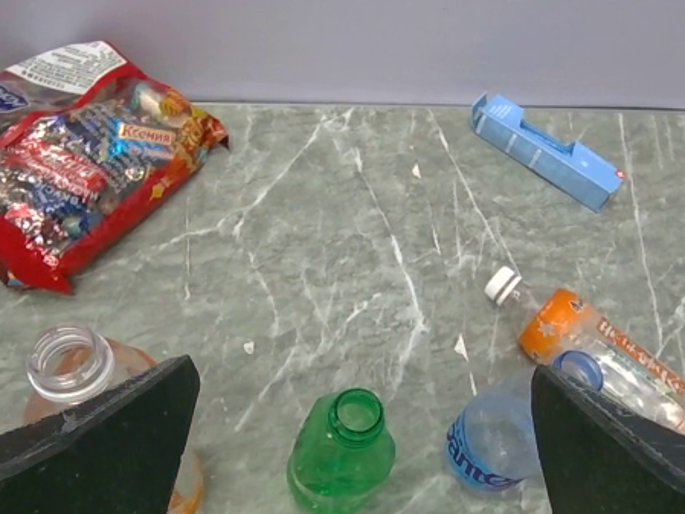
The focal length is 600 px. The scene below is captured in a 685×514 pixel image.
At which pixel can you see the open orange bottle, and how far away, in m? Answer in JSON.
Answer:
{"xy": [75, 369], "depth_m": 0.237}

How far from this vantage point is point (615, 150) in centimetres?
67.0

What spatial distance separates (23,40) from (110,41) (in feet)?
0.236

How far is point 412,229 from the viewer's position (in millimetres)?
568

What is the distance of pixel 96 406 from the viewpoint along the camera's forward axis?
0.110m

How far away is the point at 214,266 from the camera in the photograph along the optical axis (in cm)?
51.8

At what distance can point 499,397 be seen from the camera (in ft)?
1.315

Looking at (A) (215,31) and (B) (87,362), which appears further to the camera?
(A) (215,31)

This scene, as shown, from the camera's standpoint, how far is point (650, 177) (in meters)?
0.653

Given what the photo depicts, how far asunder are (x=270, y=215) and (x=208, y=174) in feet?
0.239

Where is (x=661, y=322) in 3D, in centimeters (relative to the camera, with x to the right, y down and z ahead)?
(30.4, 6.2, 54.5)

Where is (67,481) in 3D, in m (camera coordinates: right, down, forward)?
(-0.042, 0.035, 0.092)

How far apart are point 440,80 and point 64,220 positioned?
0.398m

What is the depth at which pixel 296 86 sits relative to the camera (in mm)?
637

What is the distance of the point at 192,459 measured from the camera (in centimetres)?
36.7

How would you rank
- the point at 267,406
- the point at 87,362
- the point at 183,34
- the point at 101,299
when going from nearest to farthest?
the point at 87,362
the point at 267,406
the point at 101,299
the point at 183,34

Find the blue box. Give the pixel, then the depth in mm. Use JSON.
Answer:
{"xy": [548, 151], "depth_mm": 606}

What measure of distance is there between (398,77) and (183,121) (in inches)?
9.08

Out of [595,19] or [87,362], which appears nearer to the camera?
[87,362]

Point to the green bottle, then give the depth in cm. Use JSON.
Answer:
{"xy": [342, 453], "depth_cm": 30.6}
